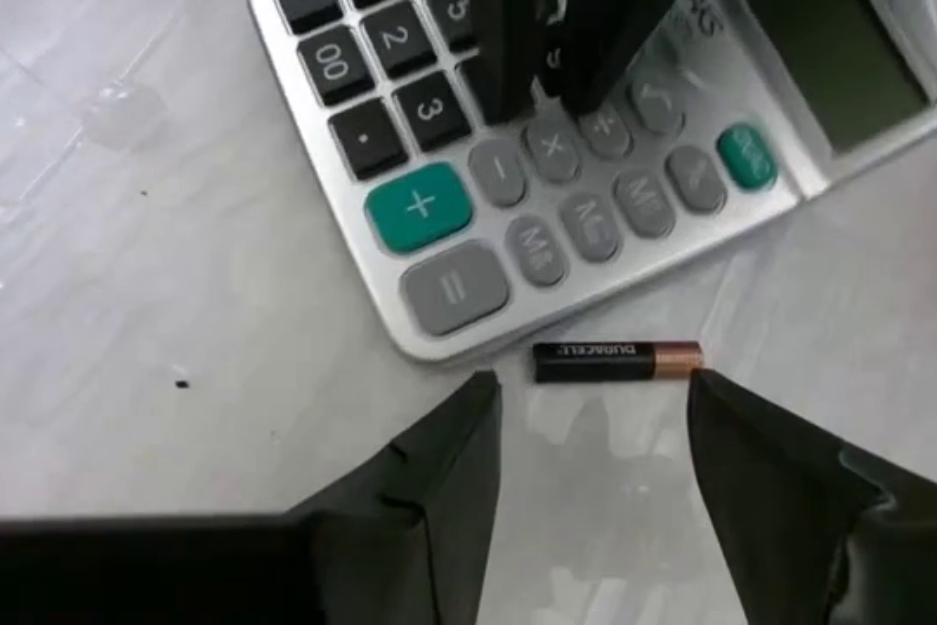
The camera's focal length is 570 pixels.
in the photo, does the black-and-copper battery have to go down or up to get to the calculator?
up
If the calculator stays put, must the gripper move to the right to align with it? True or false?
false
